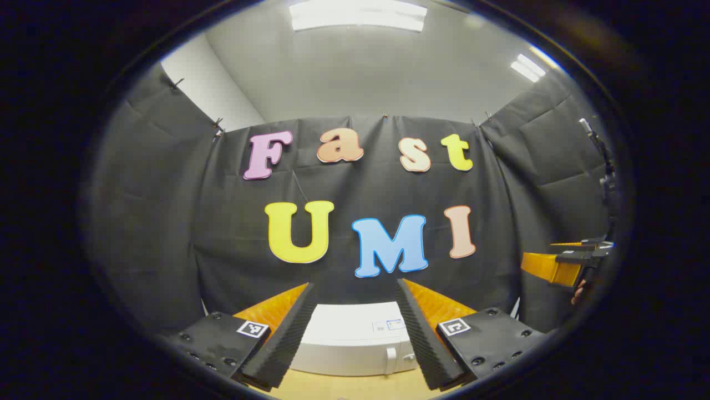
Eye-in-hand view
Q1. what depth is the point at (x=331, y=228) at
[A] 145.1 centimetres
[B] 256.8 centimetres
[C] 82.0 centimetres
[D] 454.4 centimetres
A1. C

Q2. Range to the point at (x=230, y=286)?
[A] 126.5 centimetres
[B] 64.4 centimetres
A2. B

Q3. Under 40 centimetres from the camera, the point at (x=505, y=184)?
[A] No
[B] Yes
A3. A

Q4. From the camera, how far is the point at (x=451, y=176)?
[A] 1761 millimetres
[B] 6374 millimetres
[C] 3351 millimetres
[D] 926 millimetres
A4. D

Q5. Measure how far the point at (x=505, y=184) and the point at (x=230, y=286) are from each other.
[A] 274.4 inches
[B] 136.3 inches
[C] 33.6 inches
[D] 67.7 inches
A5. D

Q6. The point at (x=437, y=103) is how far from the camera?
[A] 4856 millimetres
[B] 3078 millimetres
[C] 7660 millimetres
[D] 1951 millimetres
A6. D

